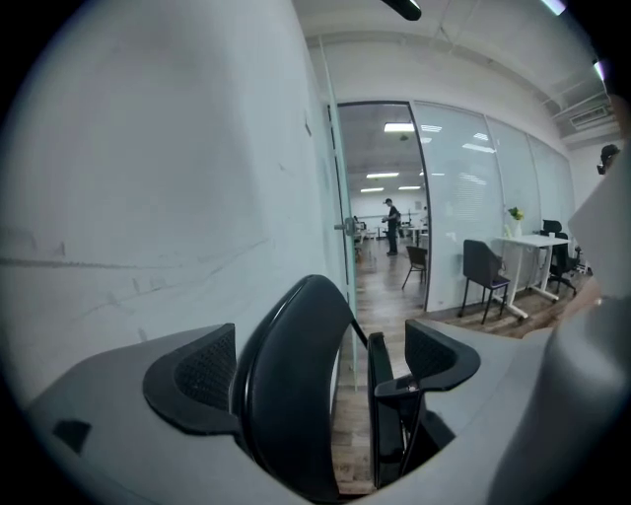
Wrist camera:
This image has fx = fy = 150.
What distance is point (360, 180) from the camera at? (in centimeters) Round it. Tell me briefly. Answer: The depth is 406 cm.
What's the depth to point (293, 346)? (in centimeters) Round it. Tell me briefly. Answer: Roughly 18 cm.
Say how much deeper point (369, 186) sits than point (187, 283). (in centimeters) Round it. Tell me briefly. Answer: Point (369, 186) is farther by 395 cm.
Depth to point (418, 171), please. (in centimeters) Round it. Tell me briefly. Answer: Close to 363 cm.
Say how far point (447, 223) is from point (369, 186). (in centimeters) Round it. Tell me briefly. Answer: I get 321 cm.
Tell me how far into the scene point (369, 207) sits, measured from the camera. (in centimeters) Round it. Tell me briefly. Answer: Roughly 414 cm.
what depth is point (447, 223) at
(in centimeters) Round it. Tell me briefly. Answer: It's about 125 cm away.
